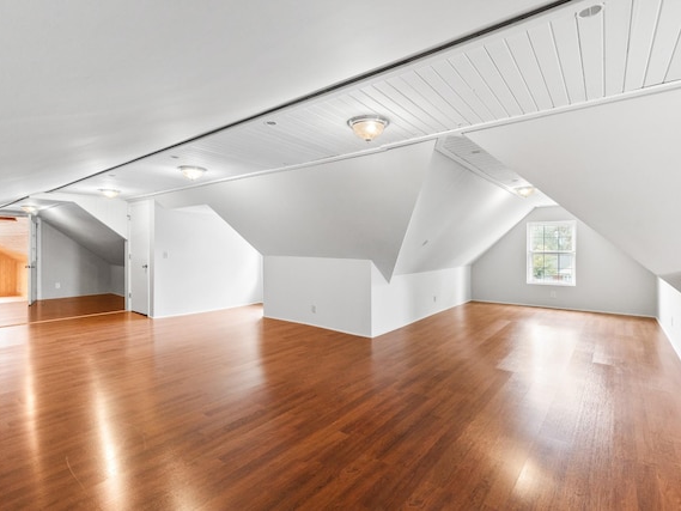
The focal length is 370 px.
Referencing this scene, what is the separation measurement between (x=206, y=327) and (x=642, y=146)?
588 centimetres

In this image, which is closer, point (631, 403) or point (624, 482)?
point (624, 482)

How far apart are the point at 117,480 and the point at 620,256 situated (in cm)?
840

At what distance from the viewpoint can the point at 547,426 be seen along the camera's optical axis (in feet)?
9.00

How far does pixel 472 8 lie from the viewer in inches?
50.3

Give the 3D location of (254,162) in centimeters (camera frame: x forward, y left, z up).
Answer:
(398, 94, 102)

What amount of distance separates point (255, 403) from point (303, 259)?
3377 millimetres

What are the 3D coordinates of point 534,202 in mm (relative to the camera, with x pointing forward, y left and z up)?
(7370, -3869, 1051)

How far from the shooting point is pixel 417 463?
7.41ft

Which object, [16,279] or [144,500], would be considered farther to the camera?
[16,279]

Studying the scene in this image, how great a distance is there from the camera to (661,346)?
4.88m

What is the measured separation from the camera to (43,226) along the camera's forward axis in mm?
8784

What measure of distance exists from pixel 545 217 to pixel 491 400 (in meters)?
5.99

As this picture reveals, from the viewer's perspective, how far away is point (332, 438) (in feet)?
8.38

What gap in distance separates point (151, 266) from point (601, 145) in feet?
22.7

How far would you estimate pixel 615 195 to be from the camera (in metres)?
3.01

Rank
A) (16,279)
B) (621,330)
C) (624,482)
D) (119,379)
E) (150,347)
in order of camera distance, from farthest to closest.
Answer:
(16,279), (621,330), (150,347), (119,379), (624,482)

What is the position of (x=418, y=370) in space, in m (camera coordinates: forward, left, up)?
(3.98, -0.84, -1.24)

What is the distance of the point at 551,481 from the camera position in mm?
2104

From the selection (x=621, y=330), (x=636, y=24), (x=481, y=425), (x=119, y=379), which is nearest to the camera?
(x=636, y=24)

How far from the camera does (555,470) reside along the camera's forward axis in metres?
2.20

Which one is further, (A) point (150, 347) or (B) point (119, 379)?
(A) point (150, 347)

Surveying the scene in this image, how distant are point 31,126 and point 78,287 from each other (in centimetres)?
967
